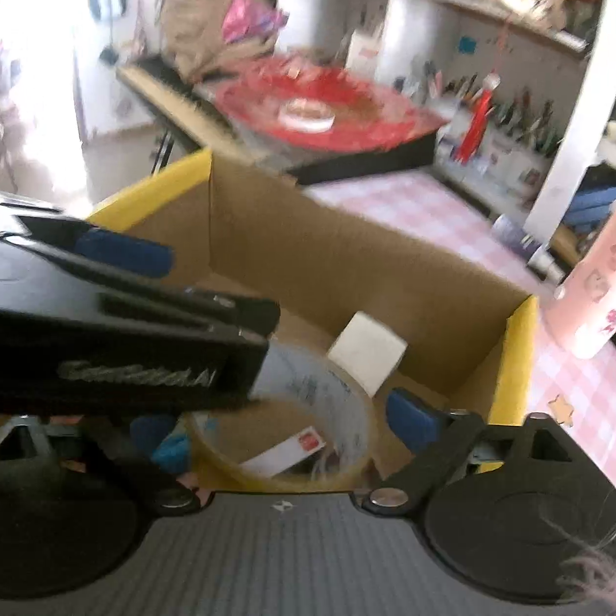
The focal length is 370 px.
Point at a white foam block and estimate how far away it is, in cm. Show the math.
Position in the image: (368, 349)
Opposite edges: (341, 333), (392, 371)
Size in pixels = √((392 − 341)² + (371 − 333)²) = 64 px
Physical size ≈ 4.2 cm
Depth = focal length × physical size ÷ size in pixels = 370 × 4.2 ÷ 64 = 24.3 cm
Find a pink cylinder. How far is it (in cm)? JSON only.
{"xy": [583, 329], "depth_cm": 28.0}
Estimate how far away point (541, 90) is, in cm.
47.9
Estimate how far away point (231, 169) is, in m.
0.243
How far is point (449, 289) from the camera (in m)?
0.202
